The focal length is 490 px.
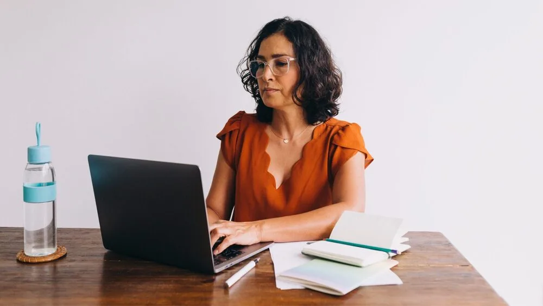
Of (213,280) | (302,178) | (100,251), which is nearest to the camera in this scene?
(213,280)

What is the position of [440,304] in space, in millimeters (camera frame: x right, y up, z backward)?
(346, -310, -1010)

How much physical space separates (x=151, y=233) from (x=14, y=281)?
318mm

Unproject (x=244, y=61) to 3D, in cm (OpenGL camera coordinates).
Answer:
(-13, 45, -241)

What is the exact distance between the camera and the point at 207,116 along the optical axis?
2.52m

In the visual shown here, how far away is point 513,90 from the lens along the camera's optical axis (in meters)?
2.51

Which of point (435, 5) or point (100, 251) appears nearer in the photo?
point (100, 251)

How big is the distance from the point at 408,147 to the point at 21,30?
6.80ft

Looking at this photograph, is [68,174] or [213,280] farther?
[68,174]

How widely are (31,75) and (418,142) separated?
6.65 feet

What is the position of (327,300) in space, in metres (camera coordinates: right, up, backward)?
(0.12, -0.31, -1.03)

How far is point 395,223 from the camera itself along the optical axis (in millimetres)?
1344

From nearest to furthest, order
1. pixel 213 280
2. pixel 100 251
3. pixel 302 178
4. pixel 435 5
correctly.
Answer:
pixel 213 280 → pixel 100 251 → pixel 302 178 → pixel 435 5

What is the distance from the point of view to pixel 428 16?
97.9 inches

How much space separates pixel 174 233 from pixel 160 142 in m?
1.44

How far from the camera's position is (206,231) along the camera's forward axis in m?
1.11

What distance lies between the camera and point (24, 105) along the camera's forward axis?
101 inches

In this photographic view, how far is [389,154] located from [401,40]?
0.58 metres

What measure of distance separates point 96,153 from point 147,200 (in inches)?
60.2

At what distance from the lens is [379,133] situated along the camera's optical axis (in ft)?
8.32

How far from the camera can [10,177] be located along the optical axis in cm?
261

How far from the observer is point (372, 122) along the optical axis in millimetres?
2529
